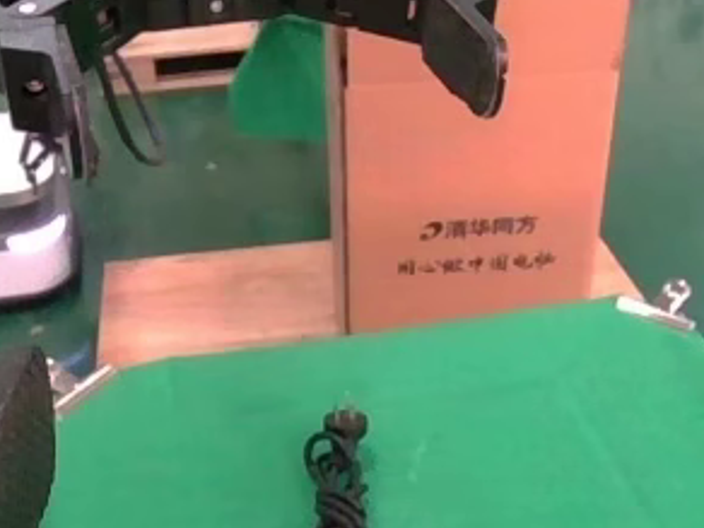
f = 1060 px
> Give the depth of the tall cardboard carton at [480, 145] relative to the camera. Tell me briefly.
In camera coordinates, the tall cardboard carton at [480, 145] has a depth of 1.56 metres.
> Give the depth of the spot at pixel [536, 116] relative to the camera. Tell me briefly.
In camera coordinates, the spot at pixel [536, 116] has a depth of 1.53 metres.
> Give the depth of the spot at pixel [418, 208] relative to the camera. Tell me briefly.
In camera coordinates, the spot at pixel [418, 208] has a depth of 1.61 metres.
> Give the depth of the spot at pixel [271, 266] relative to the camera. Tell me briefly.
In camera coordinates, the spot at pixel [271, 266] has a depth of 2.47 metres.
> Give the depth of the spot at pixel [468, 247] relative to the camera. Tell me briefly.
In camera coordinates, the spot at pixel [468, 247] has a depth of 1.66 metres.
> Give the depth of the spot at pixel [543, 80] relative to the camera. Tell me briefly.
In camera coordinates, the spot at pixel [543, 80] has a depth of 1.50 metres.
